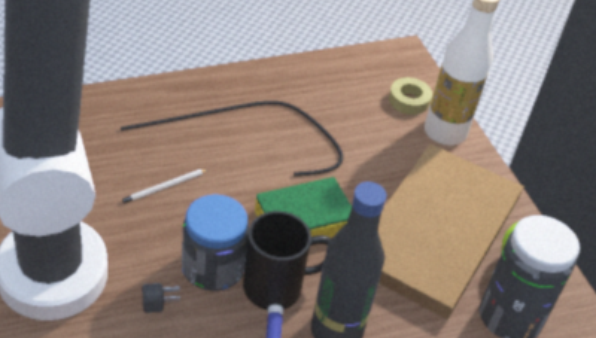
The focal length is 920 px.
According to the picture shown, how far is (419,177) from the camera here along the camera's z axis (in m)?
1.205

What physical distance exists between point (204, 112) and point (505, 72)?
5.684 feet

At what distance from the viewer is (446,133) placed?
1.274 metres

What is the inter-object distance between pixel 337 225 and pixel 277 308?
0.142m

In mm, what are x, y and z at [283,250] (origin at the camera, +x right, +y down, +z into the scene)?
(-17, 96, 1090)

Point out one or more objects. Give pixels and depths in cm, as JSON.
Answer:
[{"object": "mug", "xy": [279, 274], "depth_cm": 101.7}, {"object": "bottle", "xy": [350, 274], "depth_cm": 94.1}, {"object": "jar", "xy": [215, 243], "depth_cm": 101.0}, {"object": "box", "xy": [441, 228], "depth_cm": 115.1}]

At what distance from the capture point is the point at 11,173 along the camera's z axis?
86.4cm

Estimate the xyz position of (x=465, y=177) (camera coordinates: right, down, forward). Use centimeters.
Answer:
(21.3, 1.1, 121.5)

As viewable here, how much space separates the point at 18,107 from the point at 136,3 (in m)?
2.111

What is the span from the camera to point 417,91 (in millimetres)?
1344

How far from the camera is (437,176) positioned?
121.1 centimetres

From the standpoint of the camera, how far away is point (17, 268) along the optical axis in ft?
3.350

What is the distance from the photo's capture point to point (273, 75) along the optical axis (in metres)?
1.350

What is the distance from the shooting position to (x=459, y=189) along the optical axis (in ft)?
3.933

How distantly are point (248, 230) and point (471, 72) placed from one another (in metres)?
0.367
